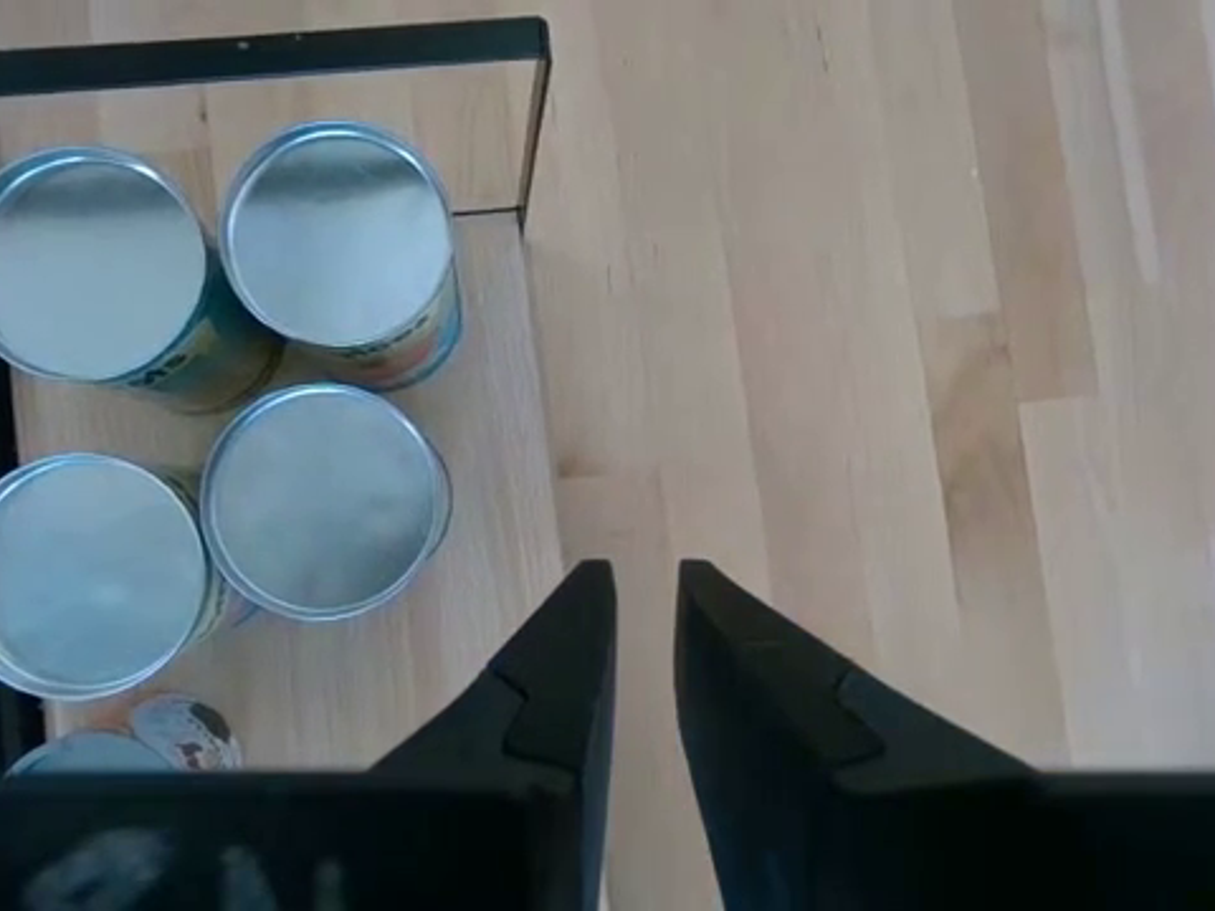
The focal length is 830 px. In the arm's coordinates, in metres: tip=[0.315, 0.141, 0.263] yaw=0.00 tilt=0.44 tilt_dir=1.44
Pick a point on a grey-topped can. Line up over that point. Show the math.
Grey-topped can: pixel (322, 514)
Going straight down, the gripper lands at: (566, 541)
Gap right in the picture ≈ -0.078 m
Gap up in the picture ≈ 0.011 m
Picture right, in the arm's axes = (cos(yaw), sin(yaw)) = (cos(0.00), sin(0.00)) = (1.000, 0.000)
Picture up, in the arm's axes = (-sin(yaw), cos(yaw)) = (0.000, 1.000)
Move = gap right × picture right + gap up × picture up = -0.078 × (1.000, 0.000) + 0.011 × (0.000, 1.000) = (-0.078, 0.011) m
Target = tip + move = (0.315, 0.141) + (-0.078, 0.011) = (0.237, 0.152) m
Distance to move = √((-0.078)² + 0.011²) = 0.079 m
Lined up already (within 0.02 m)? 0.079 ≥ 0.02, so no
